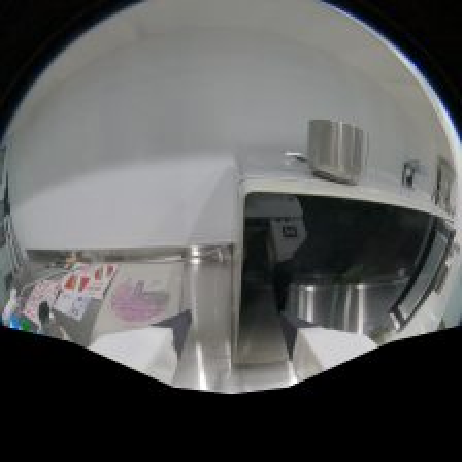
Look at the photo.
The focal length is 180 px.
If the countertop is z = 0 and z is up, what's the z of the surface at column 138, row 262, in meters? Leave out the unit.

0.000

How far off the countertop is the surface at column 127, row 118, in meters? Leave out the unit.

0.431

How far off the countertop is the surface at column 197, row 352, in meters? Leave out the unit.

0.000

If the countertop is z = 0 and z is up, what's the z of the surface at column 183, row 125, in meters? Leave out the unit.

0.381

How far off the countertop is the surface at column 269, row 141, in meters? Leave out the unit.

0.335

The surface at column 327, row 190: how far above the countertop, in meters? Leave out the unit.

0.294

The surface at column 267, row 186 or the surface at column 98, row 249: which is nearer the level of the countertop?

surface at column 98, row 249

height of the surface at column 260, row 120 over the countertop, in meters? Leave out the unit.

0.394

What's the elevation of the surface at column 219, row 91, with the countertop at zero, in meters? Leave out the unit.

0.474

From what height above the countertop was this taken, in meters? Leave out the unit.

0.321

